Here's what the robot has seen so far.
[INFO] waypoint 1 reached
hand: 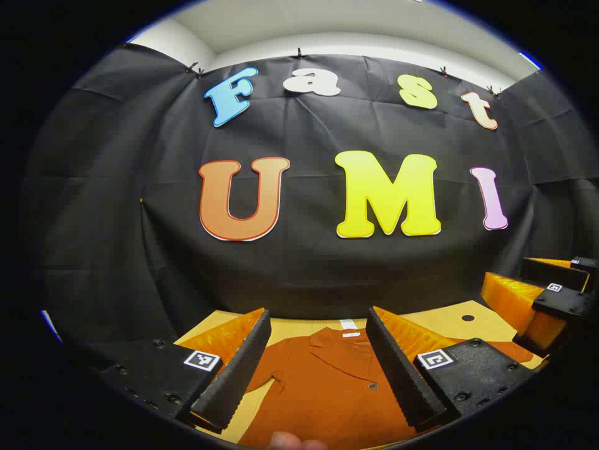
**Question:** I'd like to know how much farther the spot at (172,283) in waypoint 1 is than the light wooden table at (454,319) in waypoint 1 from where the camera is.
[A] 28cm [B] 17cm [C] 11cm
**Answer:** [B] 17cm

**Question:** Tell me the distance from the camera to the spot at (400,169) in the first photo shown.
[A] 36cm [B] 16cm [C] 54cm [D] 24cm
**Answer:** [C] 54cm

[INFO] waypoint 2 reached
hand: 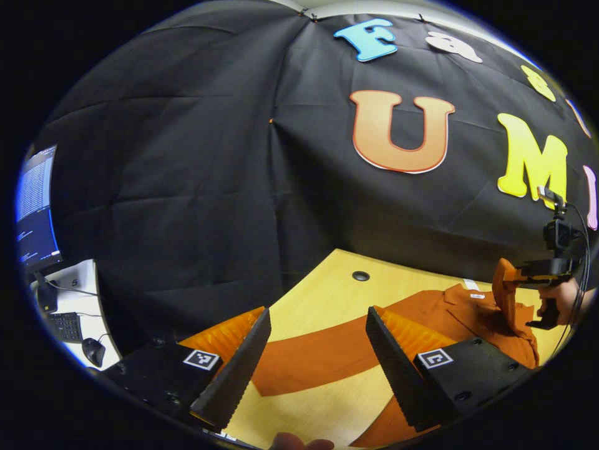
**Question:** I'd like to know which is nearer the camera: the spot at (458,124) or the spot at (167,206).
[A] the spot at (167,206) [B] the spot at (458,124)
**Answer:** [B] the spot at (458,124)

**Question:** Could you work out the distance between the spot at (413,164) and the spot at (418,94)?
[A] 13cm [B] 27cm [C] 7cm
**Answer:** [B] 27cm

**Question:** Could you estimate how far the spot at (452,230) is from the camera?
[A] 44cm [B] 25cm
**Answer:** [A] 44cm

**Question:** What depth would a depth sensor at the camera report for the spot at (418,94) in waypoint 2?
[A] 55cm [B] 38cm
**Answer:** [B] 38cm

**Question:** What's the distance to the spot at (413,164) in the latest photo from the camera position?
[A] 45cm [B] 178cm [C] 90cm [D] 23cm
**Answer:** [A] 45cm

